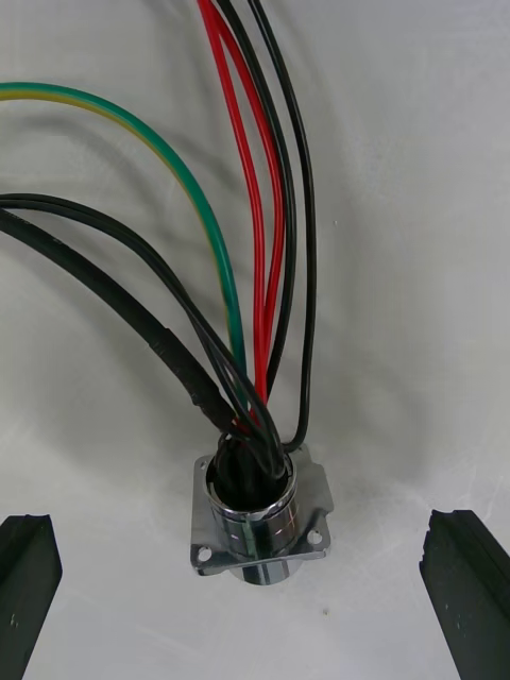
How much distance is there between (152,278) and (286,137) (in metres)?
0.049

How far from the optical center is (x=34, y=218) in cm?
11.0

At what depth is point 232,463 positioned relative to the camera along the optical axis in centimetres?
9.7

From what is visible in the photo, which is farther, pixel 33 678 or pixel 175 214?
pixel 33 678

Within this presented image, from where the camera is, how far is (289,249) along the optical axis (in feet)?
0.322

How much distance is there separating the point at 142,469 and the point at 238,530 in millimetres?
41

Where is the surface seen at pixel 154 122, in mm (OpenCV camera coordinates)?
(-24, -53, 102)

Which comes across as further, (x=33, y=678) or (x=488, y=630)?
(x=33, y=678)

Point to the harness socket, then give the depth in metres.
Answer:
[259, 513], 0.095 metres

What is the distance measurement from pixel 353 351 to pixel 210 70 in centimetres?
7.8

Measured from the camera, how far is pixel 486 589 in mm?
80

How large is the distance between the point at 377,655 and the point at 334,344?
10.6cm

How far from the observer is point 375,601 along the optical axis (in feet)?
0.424

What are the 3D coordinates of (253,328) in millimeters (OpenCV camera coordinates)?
(0, -2, 102)

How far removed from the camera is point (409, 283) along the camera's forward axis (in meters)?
0.106

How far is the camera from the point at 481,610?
0.265 feet

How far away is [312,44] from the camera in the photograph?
0.095 metres

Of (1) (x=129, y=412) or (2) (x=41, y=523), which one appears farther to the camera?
(1) (x=129, y=412)
